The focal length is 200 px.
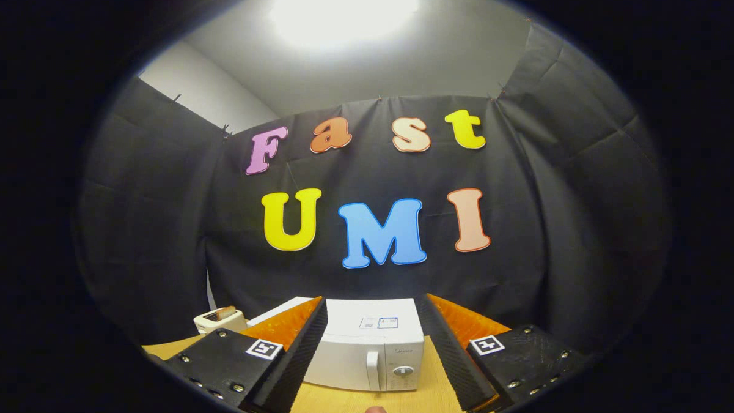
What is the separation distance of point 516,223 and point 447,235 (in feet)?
0.981

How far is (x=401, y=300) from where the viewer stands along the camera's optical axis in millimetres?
522

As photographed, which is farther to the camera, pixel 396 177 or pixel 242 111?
pixel 242 111

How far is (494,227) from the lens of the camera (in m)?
0.665

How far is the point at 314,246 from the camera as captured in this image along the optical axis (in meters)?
0.784

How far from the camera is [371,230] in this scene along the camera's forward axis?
0.765 m

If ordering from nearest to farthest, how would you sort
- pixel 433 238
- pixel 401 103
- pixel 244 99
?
1. pixel 433 238
2. pixel 401 103
3. pixel 244 99

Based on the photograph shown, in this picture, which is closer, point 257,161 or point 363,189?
point 363,189

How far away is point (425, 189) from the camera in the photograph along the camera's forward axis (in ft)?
2.536

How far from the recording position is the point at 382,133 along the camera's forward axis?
88.3 cm

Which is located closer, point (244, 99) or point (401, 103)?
point (401, 103)

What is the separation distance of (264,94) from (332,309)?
2.671m

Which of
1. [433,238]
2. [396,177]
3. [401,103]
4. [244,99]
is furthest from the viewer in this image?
[244,99]

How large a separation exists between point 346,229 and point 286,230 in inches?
10.90

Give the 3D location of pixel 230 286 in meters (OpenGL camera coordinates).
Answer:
(-0.719, -0.452, -0.781)

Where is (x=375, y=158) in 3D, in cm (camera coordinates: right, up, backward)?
(3.6, 24.1, -84.8)

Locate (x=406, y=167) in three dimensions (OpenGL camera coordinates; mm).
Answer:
(162, 186, -813)

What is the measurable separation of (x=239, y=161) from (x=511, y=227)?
1.408m

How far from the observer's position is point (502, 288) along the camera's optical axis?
0.578m

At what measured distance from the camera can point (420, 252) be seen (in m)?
0.708

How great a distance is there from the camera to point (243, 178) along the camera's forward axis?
935mm

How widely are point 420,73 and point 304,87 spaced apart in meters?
1.327

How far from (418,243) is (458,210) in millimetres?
213
